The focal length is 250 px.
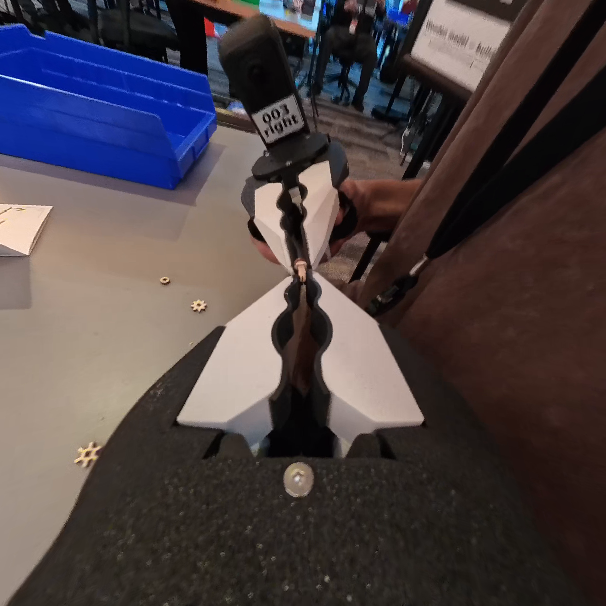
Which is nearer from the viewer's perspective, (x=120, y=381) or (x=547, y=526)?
(x=547, y=526)

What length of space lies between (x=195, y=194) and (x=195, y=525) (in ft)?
1.421

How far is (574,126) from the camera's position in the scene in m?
0.130

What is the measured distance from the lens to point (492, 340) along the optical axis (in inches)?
6.11

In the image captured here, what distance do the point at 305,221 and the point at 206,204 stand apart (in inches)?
11.11

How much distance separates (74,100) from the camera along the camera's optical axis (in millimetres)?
292

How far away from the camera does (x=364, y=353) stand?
8.4 cm

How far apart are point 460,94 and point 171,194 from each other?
46.9 centimetres

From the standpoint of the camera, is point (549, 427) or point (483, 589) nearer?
point (483, 589)

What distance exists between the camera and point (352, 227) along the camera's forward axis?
0.744 feet

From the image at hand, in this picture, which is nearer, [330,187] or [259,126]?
[330,187]

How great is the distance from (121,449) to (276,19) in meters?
1.732

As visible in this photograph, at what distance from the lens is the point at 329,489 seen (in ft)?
0.159

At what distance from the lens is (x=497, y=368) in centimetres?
15.0

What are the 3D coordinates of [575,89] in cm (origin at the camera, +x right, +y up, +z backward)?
(14.9, 11.6, -13.9)

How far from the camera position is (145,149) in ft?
1.102

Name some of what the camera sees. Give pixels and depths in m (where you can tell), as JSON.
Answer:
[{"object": "small ring", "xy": [165, 280]}, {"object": "paper booklet", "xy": [19, 229], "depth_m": 0.280}, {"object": "blue bin", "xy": [98, 108], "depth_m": 0.298}, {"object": "small wooden peg", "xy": [302, 274]}]

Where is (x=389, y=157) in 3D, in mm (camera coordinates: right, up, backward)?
(842, 1410, -2471)
